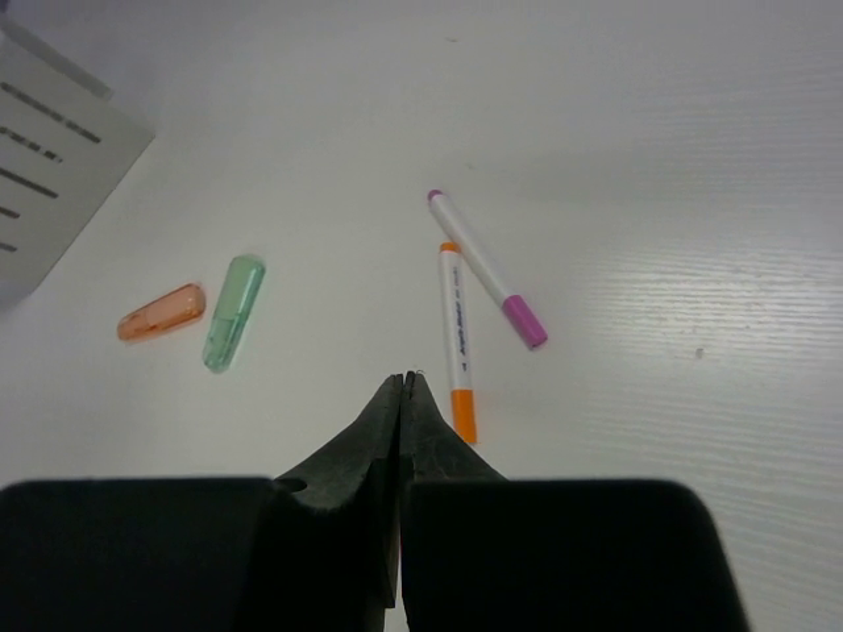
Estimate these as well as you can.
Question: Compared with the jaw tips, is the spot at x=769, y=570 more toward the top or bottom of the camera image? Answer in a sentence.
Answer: The spot at x=769, y=570 is closer to the bottom edge than the jaw tips.

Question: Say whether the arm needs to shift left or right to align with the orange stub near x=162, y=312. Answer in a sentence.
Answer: The side of the gripper that the orange stub near x=162, y=312 is on is the left.

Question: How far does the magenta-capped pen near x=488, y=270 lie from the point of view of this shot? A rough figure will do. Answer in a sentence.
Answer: The distance from the camera to the magenta-capped pen near x=488, y=270 is 307 millimetres.

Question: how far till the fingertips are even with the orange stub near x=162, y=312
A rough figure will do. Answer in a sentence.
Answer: To be level with the orange stub near x=162, y=312, the gripper must still advance 180 millimetres.

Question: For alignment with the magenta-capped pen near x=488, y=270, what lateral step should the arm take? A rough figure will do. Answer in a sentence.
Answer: The off-center distance of the magenta-capped pen near x=488, y=270 from the gripper centerline is 44 millimetres right.

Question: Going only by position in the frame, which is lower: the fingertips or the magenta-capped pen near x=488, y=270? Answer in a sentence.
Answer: In the frame, the fingertips appear lower than the magenta-capped pen near x=488, y=270.

